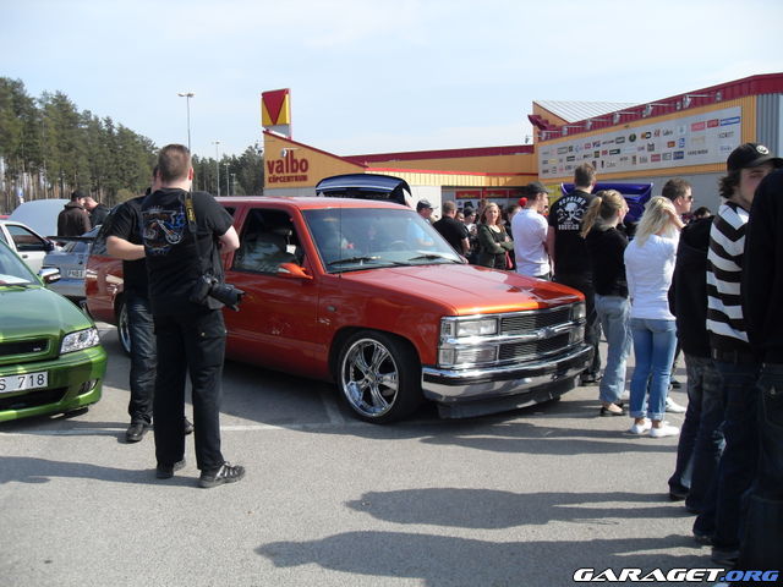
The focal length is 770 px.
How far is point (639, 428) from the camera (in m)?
5.236
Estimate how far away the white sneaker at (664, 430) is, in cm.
519.9
